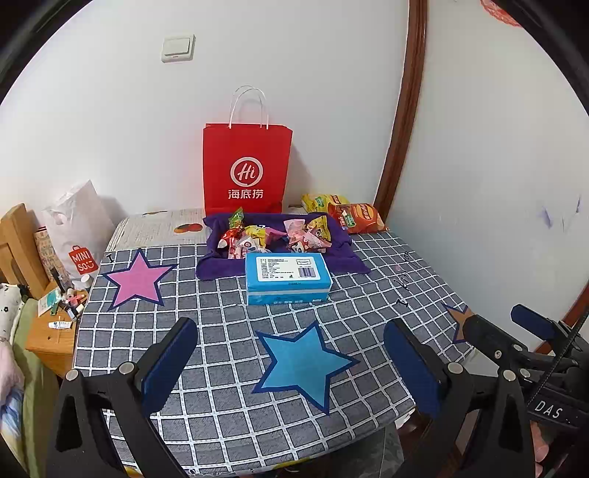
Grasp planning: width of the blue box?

9.7 centimetres

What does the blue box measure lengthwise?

15.7 centimetres

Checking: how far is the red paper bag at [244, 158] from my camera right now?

52.3 centimetres

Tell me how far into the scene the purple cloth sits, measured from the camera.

51.1 centimetres

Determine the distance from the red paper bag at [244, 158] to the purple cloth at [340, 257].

34.0 centimetres

